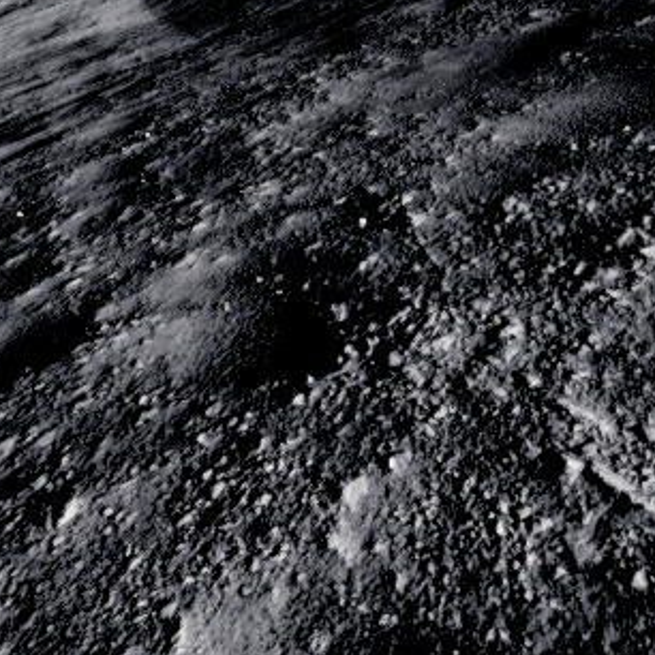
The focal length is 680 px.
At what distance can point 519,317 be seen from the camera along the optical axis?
206 centimetres

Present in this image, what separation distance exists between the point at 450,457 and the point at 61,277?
2209mm

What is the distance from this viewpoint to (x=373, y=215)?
117 inches

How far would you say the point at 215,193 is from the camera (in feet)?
12.1

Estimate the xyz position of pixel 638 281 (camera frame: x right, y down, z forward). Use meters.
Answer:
(0.87, -0.11, 2.11)

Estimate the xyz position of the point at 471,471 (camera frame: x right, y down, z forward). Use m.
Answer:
(0.31, 0.33, 1.55)

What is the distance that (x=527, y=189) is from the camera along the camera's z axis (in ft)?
9.39

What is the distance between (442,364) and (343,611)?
0.83 metres

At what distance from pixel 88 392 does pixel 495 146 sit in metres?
2.19

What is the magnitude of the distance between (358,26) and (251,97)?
216cm

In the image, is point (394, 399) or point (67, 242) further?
point (67, 242)

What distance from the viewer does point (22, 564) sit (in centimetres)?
150

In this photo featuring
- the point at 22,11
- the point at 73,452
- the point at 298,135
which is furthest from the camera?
the point at 22,11

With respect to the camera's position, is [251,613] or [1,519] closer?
[251,613]

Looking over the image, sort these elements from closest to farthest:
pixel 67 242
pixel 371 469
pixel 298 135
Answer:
pixel 371 469 < pixel 67 242 < pixel 298 135

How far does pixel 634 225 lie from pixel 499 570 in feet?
4.91

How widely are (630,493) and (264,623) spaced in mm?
779

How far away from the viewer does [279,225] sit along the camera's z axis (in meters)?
3.09

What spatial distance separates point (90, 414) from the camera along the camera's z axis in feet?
6.67

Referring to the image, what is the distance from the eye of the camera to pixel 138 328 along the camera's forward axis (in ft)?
8.15

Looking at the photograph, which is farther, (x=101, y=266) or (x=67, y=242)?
(x=67, y=242)

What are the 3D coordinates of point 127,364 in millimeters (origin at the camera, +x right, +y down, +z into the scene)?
(-684, 132, 2260)

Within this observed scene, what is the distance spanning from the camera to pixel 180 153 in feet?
15.0
